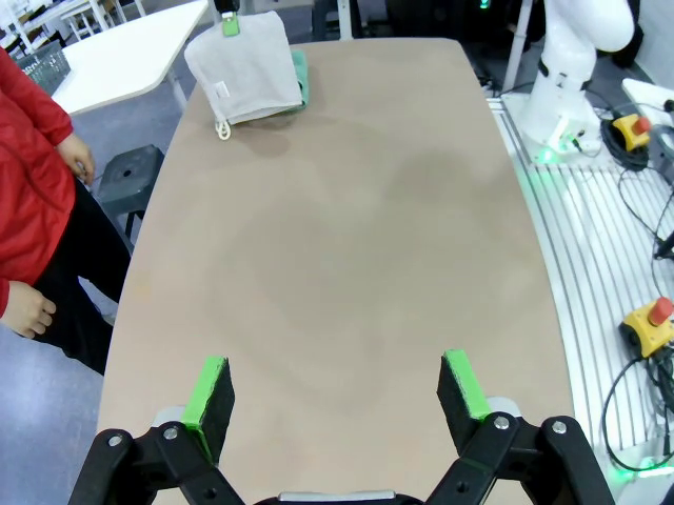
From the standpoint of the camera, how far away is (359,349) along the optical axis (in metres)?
0.435

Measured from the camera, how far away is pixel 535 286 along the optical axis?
0.452 m

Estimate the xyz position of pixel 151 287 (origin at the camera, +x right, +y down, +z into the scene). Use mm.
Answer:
(-265, 41, 503)

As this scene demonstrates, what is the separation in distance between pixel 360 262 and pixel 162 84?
2566 mm

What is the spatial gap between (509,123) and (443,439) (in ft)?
2.382

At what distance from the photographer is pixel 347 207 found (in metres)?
0.538

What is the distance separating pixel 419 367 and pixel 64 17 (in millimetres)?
3804

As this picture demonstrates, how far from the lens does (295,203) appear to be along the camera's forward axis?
551mm

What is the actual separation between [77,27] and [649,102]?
4216 mm

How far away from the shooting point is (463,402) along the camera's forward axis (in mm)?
106

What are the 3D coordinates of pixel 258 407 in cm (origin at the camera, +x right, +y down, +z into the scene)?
(-8.9, 17.1, 41.0)

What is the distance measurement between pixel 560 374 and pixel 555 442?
38.8 cm

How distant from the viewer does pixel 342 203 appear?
21.38 inches

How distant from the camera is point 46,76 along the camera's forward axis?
862mm

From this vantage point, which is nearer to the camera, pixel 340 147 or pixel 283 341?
pixel 283 341

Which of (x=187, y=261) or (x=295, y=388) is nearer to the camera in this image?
(x=295, y=388)

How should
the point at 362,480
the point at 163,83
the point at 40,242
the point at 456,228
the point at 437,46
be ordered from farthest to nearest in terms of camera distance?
1. the point at 163,83
2. the point at 437,46
3. the point at 40,242
4. the point at 456,228
5. the point at 362,480

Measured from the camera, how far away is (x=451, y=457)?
1.190 ft

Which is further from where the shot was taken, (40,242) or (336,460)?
(40,242)

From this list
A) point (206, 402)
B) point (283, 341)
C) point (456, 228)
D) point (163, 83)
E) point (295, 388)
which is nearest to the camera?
point (206, 402)

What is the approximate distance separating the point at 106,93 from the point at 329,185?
735mm

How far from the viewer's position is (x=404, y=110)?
0.635 metres

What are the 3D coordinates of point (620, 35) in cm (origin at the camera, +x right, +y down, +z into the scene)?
(47.3, -37.2, 42.2)
